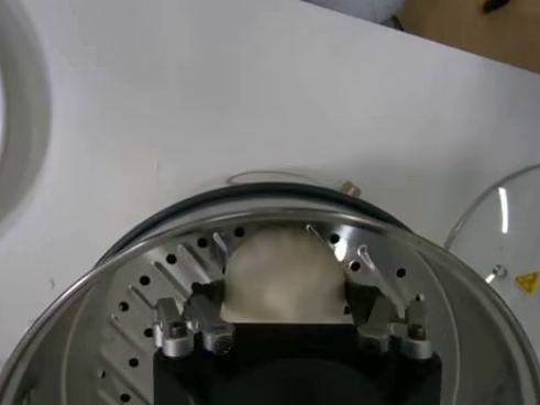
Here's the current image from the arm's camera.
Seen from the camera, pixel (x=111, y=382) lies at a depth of 24.6 cm.
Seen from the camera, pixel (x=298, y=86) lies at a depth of 36.7 cm.
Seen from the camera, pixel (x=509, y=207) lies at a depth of 41.3 cm.
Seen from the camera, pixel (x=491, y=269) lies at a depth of 42.3 cm.
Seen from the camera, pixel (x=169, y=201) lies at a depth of 37.5 cm.
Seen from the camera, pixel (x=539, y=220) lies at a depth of 41.9 cm.
